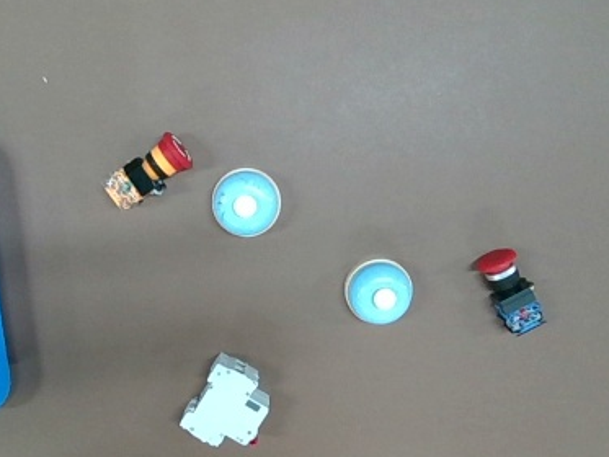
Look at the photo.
How far away from the viewer does point (59, 177) sit?
A: 8.3 inches
B: 13.9 inches
C: 23.3 inches
C
Work out how far point (440, 337) is from point (59, 177).
A: 15.6 inches
B: 34.4 inches
C: 7.1 inches
D: 75.5 inches
A
How far into the scene is point (141, 421), counting from the camera?
A: 13.0 inches
B: 24.5 inches
B
Could you check if point (524, 152) is closer to the camera than 10 inches?
A: No
B: Yes
A
depth from camera for point (426, 211)
A: 23.9 inches
B: 45.4 inches
C: 86.0 inches
D: 163.1 inches
A
Looking at this photo, what's the depth of point (327, 170)?
A: 23.6 inches
B: 42.8 inches
A
What's the distance from my viewpoint to point (178, 118)?
A: 12.3 inches
B: 23.2 inches
B
depth from camera for point (440, 337)
A: 43.3 inches
B: 24.6 inches
B
